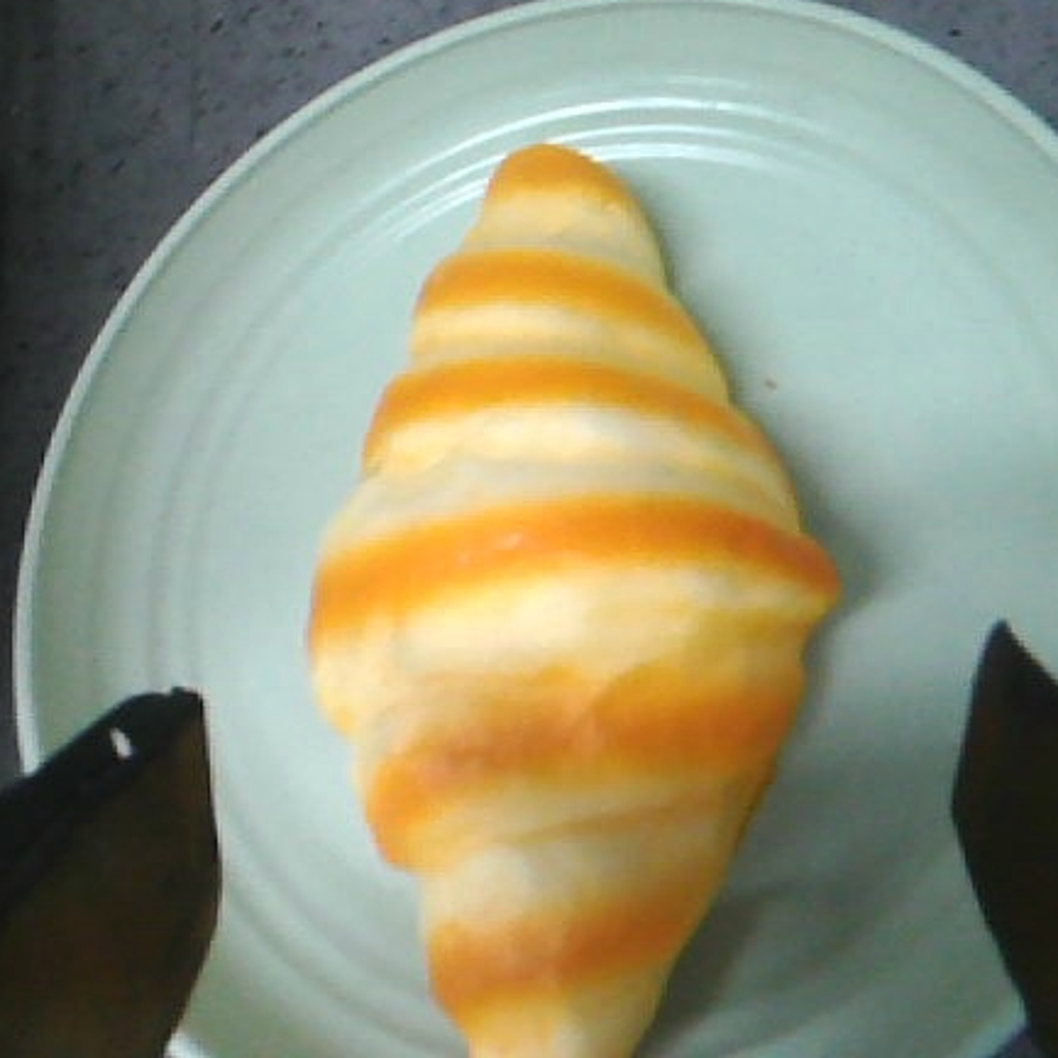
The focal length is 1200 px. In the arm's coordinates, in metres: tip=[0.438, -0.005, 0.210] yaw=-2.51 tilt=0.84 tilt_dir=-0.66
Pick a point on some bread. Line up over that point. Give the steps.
Bread: at (575, 587)
Going straight down, the gripper lands at: (709, 841)
Offset right in the picture ≈ -0.011 m
Offset up in the picture ≈ 0.030 m
Picture right, in the arm's axes = (cos(yaw), sin(yaw)) = (cos(-2.51), sin(-2.51)) = (-0.807, -0.590)
Picture up, in the arm's axes = (-sin(yaw), cos(yaw)) = (0.590, -0.807)
Move = offset right × picture right + offset up × picture up = -0.011 × (-0.807, -0.590) + 0.030 × (0.590, -0.807) = (0.027, -0.018) m
Target = tip + move = (0.438, -0.005) + (0.027, -0.018) = (0.465, -0.023) m
Length of the move = √(0.027² + (-0.018)²) = 0.032 m
Lined up to begin with (within 0.02 m)? 0.032 ≥ 0.02, so no
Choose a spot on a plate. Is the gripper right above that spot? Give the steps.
Plate: at (934, 306)
Going straight down, the gripper lands at: (709, 841)
Offset right in the picture ≈ 0.042 m
Offset up in the picture ≈ 0.088 m
Picture right, in the arm's axes = (cos(yaw), sin(yaw)) = (cos(-2.51), sin(-2.51)) = (-0.807, -0.590)
Picture up, in the arm's axes = (-sin(yaw), cos(yaw)) = (0.590, -0.807)
Move = offset right × picture right + offset up × picture up = 0.042 × (-0.807, -0.590) + 0.088 × (0.590, -0.807) = (0.018, -0.096) m
Target = tip + move = (0.438, -0.005) + (0.018, -0.096) = (0.456, -0.101) m
Length of the move = √(0.018² + (-0.096)²) = 0.098 m
Lined up (within 0.02 m)? 0.098 ≥ 0.02, so no
